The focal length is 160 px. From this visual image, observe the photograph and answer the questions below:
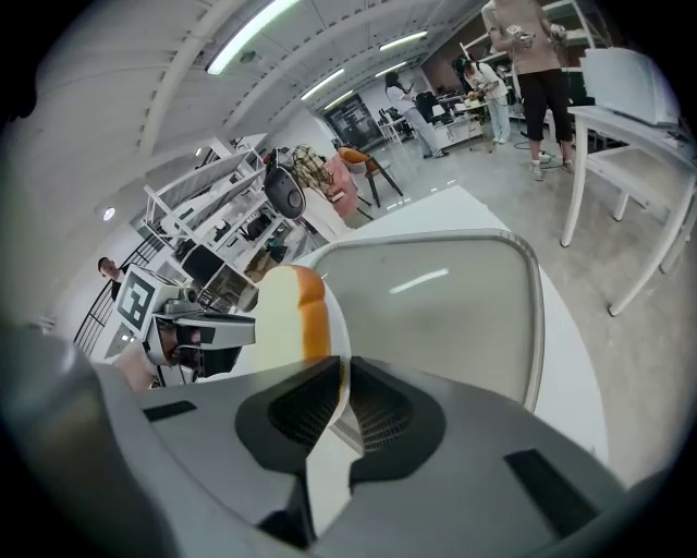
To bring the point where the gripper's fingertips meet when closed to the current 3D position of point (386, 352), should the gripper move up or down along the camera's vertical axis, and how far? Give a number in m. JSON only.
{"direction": "down", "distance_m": 0.024}

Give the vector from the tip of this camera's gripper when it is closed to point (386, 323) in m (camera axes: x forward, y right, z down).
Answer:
(0.074, 0.051, -0.001)

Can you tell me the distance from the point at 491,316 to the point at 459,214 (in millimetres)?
173

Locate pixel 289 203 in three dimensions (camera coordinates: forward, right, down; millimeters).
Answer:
(1396, -532, -681)

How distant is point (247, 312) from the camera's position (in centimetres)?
43.8

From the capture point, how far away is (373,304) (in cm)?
20.7

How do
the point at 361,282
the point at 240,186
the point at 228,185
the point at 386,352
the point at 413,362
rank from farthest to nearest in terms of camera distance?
the point at 240,186 > the point at 228,185 > the point at 361,282 > the point at 386,352 > the point at 413,362

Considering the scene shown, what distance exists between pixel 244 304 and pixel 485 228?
1.783 ft

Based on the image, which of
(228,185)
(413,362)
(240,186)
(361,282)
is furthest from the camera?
(240,186)

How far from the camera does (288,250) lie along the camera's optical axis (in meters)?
2.626

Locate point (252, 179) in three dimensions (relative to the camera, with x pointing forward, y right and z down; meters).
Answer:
(2.325, -1.605, -1.659)

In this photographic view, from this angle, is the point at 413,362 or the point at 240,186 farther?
the point at 240,186

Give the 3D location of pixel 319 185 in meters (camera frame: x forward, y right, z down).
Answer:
(1.519, -0.276, -0.917)

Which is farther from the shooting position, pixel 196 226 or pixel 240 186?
pixel 240 186

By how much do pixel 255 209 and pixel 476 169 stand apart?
298.2cm

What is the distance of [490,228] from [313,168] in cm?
169.7

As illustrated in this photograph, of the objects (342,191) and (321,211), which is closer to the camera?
(321,211)

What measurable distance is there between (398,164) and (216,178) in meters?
3.475

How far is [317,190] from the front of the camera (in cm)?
147.4

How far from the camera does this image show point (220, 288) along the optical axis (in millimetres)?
375

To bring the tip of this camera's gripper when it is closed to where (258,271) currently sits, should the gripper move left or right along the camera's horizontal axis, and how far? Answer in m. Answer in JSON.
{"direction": "left", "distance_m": 1.146}

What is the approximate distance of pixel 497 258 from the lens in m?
0.144

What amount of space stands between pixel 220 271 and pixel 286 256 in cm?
220.2

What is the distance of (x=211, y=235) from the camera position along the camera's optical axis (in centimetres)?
175.5

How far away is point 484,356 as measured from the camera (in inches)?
4.11

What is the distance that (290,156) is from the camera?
131.5cm

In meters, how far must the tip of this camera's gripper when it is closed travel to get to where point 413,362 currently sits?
0.079
